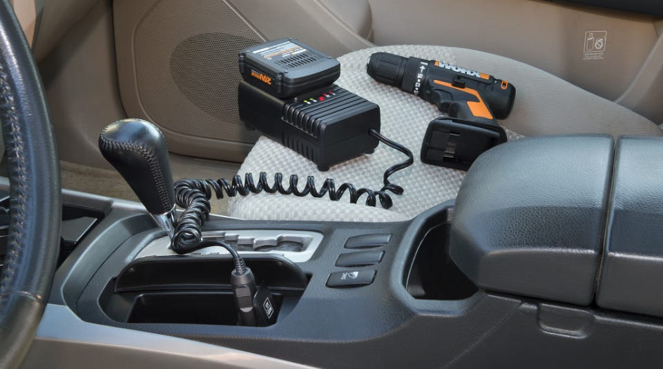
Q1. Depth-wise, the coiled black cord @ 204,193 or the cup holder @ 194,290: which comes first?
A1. The cup holder, I think.

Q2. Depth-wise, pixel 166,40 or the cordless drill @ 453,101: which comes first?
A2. The cordless drill @ 453,101, I think.

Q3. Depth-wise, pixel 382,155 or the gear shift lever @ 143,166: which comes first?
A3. The gear shift lever @ 143,166, I think.

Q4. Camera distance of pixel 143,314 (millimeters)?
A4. Looks like 1048 mm.

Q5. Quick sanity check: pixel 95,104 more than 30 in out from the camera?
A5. yes

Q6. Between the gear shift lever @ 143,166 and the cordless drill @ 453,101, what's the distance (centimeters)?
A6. Looks like 50.6 cm.

